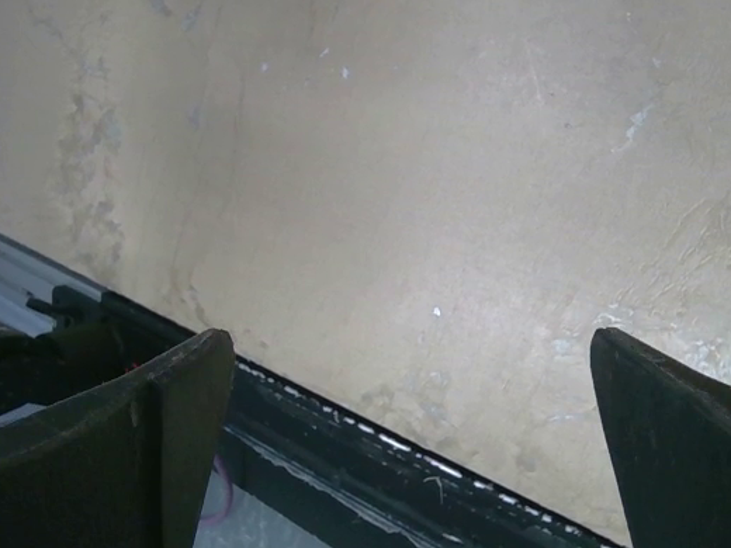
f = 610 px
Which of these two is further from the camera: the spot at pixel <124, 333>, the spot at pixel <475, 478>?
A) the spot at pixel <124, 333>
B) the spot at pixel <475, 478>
A
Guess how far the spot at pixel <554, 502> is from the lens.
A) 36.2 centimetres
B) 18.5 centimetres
A
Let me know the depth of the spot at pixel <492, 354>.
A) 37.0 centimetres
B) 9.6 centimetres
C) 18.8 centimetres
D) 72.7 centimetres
A
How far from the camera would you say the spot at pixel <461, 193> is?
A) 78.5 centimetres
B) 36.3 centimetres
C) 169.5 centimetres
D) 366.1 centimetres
B
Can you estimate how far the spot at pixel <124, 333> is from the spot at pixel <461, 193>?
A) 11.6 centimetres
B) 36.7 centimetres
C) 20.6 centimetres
B
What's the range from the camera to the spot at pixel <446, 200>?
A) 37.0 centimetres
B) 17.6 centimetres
A
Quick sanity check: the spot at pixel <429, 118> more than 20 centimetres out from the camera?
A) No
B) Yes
B
